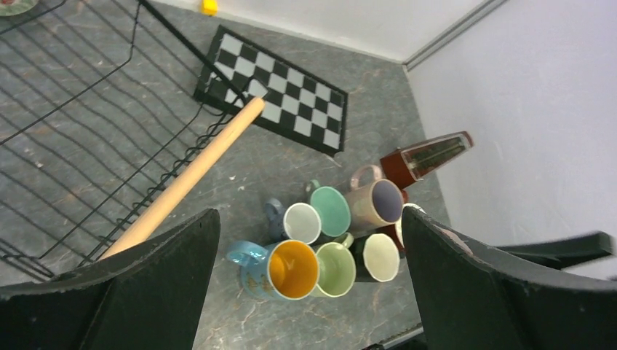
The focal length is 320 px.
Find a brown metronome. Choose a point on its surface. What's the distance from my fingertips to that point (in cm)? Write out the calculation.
Where the fingertips would meet: pixel (309, 215), depth ≈ 14.9 cm
Brown metronome: pixel (414, 160), depth ≈ 73.3 cm
Forward = object depth - fingertip depth = 73.3 - 14.9 = 58.4 cm
Right of the fingertips ≈ 23.7 cm
Down from the fingertips ≈ -5.4 cm
Distance = √(forward² + right² + down²) = √(58.4² + 23.7² + (-5.4)²) = 63.3 cm
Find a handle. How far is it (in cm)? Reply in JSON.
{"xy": [161, 207], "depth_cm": 30.2}
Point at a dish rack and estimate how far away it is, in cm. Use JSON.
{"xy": [105, 122], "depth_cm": 47.8}
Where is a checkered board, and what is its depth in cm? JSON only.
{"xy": [305, 111], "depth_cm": 65.3}
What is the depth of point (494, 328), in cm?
7.3
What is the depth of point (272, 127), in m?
0.62
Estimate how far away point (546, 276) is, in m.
0.07
